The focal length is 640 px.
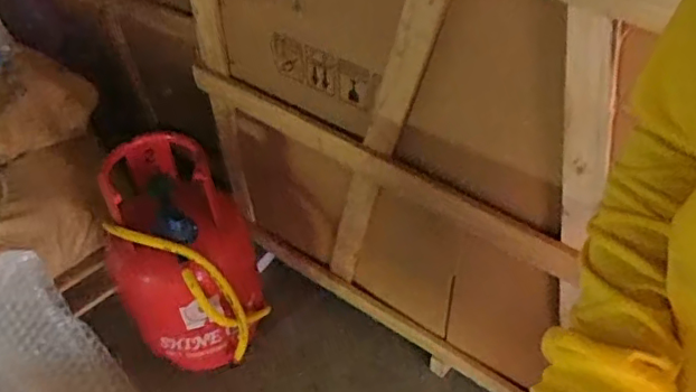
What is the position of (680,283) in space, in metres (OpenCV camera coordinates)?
(0.189, 0.050, 0.362)

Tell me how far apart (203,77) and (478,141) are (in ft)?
2.080

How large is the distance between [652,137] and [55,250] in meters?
1.352

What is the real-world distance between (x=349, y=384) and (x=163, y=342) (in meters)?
0.425

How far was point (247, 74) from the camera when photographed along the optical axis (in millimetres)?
1274

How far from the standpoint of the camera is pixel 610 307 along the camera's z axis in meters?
0.384

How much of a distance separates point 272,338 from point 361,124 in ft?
2.182

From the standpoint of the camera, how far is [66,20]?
4.757 ft

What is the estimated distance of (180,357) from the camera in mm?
1404

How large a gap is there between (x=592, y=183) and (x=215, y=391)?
969 millimetres

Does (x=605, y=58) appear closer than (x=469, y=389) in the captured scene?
Yes

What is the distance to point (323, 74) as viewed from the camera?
1.141 m

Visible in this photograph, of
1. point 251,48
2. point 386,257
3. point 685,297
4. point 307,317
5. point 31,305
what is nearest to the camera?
point 685,297

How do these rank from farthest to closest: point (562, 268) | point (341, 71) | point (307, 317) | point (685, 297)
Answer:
point (307, 317) → point (341, 71) → point (562, 268) → point (685, 297)

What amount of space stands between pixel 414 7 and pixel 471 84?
5.50 inches

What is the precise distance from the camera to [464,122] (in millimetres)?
980

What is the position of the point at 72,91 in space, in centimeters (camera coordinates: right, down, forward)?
(-64.8, -24.6, 149.4)

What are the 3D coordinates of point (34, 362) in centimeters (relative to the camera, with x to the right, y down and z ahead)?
(-30.4, 16.1, 61.6)

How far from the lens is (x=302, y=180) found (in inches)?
52.30

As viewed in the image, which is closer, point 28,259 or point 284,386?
point 28,259

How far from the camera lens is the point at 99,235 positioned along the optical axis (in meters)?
1.525

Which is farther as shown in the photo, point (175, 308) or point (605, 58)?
point (175, 308)

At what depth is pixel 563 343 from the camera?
374 mm
